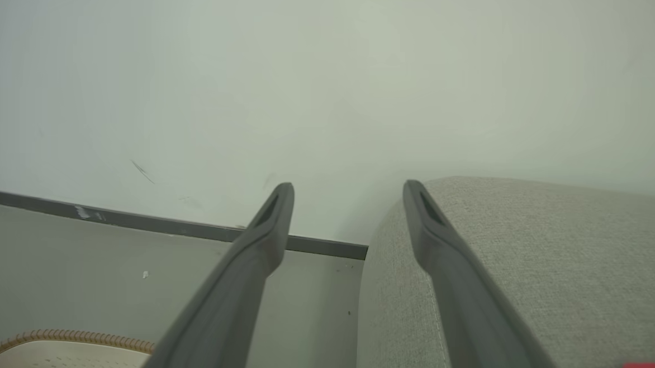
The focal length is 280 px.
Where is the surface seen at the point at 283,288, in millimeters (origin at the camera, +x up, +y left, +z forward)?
(-203, 84, 544)

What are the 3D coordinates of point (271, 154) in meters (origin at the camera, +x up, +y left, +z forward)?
(0.050, 0.092, 0.469)

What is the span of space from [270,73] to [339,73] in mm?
95

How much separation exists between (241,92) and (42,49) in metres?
0.32

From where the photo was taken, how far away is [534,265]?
0.20 metres

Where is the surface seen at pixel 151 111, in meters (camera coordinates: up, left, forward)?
(0.118, 0.284, 0.450)

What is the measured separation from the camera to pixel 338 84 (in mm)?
380

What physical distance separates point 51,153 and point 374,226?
65.1 cm

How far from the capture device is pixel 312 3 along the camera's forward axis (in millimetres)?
324

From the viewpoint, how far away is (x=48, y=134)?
51.2 centimetres

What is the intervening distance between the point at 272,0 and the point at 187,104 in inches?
8.15

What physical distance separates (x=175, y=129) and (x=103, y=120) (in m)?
0.14

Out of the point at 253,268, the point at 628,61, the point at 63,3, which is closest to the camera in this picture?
the point at 253,268

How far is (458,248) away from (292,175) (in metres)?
0.43

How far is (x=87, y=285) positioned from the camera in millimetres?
517

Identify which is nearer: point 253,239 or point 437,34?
point 253,239

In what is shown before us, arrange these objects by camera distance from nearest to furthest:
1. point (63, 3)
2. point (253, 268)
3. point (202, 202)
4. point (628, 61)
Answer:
point (253, 268)
point (628, 61)
point (63, 3)
point (202, 202)

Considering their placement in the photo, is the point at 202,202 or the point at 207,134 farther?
the point at 202,202

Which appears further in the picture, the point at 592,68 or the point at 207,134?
the point at 207,134

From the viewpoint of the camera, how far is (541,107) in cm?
35.6

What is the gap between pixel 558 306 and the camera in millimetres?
169

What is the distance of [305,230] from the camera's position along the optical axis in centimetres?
57.4

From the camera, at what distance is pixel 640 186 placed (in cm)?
40.0
